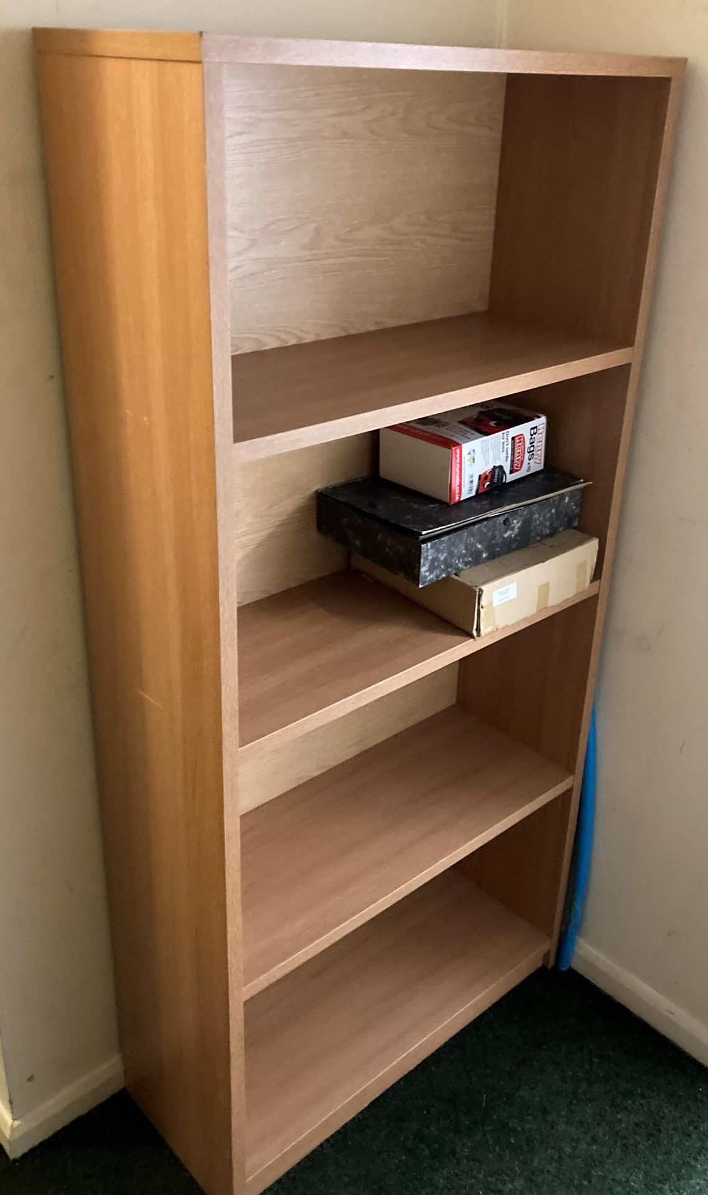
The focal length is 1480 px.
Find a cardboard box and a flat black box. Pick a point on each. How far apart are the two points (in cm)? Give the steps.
Cardboard box: at (504, 583), depth ≈ 218.1 cm
Flat black box: at (447, 526), depth ≈ 212.5 cm
Gap in the image plane ≈ 12.1 cm
Depth gap = 218.1 - 212.5 = 5.6 cm
Total distance = √(gap in the image plane² + depth gap²) = √(12.1² + 5.6²) = 13.3 cm
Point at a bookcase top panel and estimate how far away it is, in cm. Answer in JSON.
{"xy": [335, 53], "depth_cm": 167.2}
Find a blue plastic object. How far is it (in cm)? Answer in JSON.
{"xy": [582, 854], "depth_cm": 262.1}
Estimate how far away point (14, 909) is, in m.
2.198
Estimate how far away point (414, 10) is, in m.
2.115
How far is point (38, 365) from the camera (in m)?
1.922
